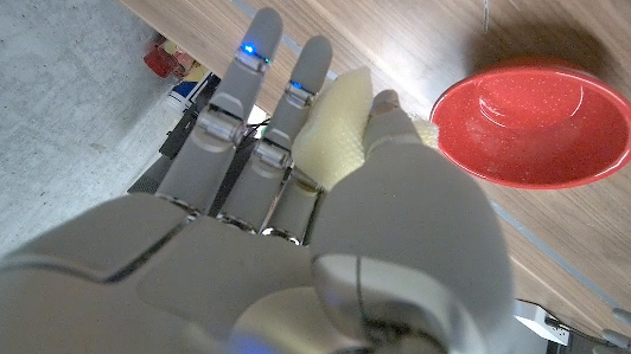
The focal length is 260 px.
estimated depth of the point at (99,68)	72.6 cm
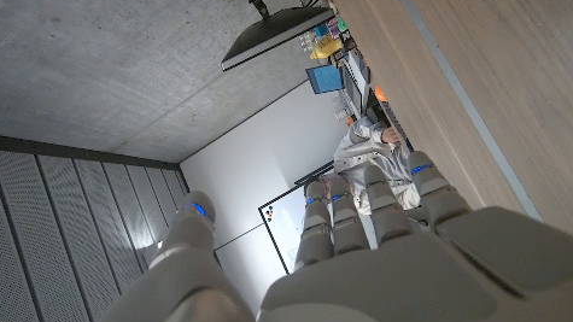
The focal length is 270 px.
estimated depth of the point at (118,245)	157.4 cm
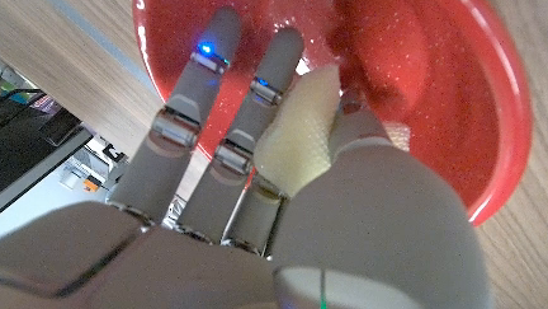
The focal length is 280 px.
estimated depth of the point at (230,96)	16.7 cm
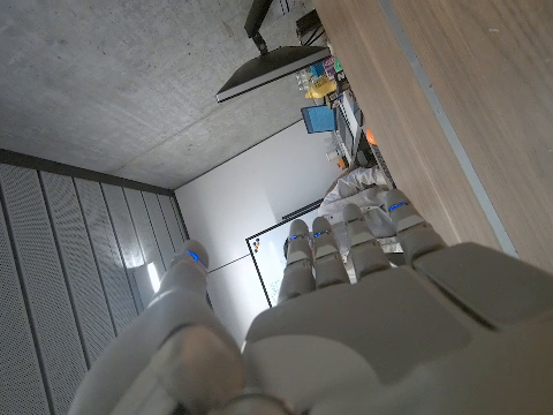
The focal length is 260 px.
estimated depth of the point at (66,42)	97.4 cm
